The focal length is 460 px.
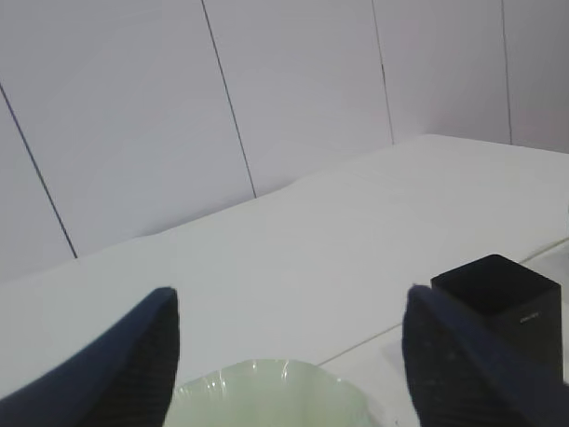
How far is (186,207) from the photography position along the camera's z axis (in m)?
0.952

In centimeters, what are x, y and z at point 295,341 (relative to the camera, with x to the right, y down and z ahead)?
(1.3, 15.0, 54.4)

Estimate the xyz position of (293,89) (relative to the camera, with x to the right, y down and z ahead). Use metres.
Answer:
(0.020, -0.263, 0.970)

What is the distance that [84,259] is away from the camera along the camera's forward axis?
92.0 cm

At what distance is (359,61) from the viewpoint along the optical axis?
1012 mm

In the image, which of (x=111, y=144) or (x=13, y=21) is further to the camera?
(x=111, y=144)

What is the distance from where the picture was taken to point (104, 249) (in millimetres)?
921

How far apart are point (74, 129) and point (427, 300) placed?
2.784ft

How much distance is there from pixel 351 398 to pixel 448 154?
0.766m

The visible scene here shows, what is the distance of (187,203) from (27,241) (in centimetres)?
30.0

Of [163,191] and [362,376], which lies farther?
[163,191]

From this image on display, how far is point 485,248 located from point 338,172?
47.9 cm

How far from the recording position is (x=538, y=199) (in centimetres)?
73.7

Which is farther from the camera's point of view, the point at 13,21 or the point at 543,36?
the point at 543,36

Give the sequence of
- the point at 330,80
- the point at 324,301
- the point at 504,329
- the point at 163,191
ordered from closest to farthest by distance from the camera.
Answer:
the point at 504,329, the point at 324,301, the point at 163,191, the point at 330,80

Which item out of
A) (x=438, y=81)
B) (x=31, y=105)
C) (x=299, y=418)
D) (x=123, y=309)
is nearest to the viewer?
(x=299, y=418)

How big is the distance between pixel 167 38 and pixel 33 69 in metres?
0.234

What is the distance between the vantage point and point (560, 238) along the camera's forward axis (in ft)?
2.043

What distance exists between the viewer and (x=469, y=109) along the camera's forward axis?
3.835 ft

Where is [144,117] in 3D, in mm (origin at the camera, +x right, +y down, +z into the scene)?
(-265, -183, 865)

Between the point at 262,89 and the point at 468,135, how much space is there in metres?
0.587

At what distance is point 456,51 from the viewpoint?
110.0 centimetres

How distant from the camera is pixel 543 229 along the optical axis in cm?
65.1
